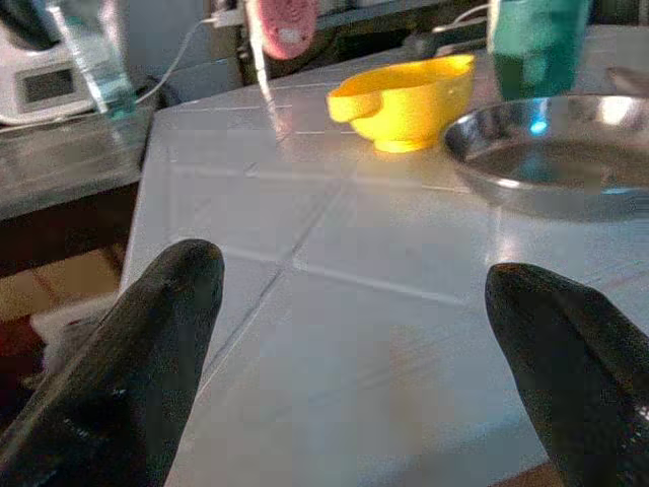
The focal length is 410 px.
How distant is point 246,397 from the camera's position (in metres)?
0.164

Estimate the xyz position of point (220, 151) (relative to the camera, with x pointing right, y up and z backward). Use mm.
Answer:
(-118, 99, -454)

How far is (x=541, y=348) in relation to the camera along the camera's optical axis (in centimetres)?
7.9

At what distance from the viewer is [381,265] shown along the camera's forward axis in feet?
0.734

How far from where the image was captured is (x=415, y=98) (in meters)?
0.305

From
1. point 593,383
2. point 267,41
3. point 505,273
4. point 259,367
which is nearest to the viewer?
point 593,383

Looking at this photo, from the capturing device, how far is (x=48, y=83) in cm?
76.5

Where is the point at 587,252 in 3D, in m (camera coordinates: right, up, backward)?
(0.128, -0.005, -0.202)

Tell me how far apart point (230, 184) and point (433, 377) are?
0.267 m

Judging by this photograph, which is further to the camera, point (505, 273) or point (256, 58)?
point (256, 58)

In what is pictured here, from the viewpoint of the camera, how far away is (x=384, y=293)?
0.668ft

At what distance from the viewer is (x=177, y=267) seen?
0.082 meters

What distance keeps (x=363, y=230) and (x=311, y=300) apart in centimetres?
6.8

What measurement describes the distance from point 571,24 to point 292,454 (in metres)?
0.384

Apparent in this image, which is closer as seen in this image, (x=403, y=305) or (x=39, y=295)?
(x=403, y=305)

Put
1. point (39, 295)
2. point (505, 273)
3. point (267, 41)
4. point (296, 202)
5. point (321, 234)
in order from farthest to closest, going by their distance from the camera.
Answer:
point (39, 295) > point (267, 41) > point (296, 202) > point (321, 234) > point (505, 273)

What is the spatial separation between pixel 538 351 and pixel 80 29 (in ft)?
2.616

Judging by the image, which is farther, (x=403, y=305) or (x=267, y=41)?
(x=267, y=41)

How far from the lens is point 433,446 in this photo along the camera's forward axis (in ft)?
0.440

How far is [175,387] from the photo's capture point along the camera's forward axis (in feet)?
0.240

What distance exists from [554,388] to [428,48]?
68.3cm

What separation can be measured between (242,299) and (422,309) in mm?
93

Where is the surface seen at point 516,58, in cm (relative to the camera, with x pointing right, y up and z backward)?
(16.2, 15.8, -35.4)
